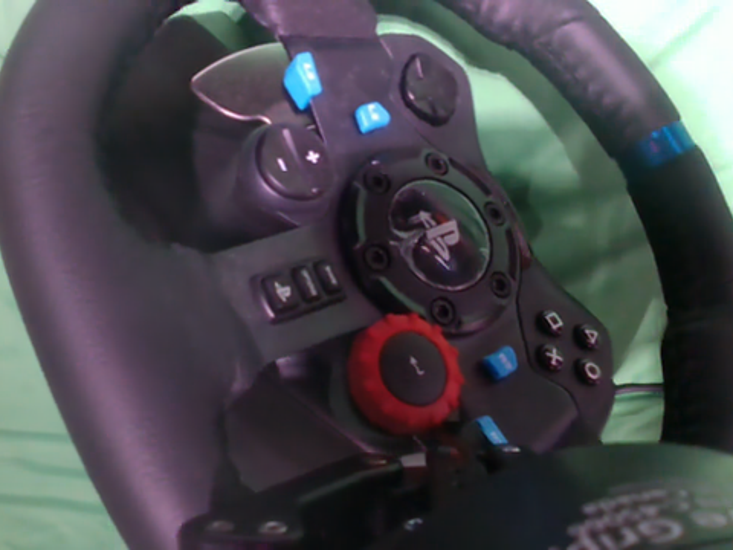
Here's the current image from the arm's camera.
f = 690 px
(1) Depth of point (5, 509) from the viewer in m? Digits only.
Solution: 0.487
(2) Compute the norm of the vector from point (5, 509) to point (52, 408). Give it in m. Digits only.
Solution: 0.096
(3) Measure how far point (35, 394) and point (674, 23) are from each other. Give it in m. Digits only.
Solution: 0.437
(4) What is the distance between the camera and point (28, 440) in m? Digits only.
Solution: 0.467
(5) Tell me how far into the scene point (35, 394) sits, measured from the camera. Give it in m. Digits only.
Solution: 0.454
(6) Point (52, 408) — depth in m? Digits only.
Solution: 0.457
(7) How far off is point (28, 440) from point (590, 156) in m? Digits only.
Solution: 0.404
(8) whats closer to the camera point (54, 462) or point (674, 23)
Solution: point (674, 23)
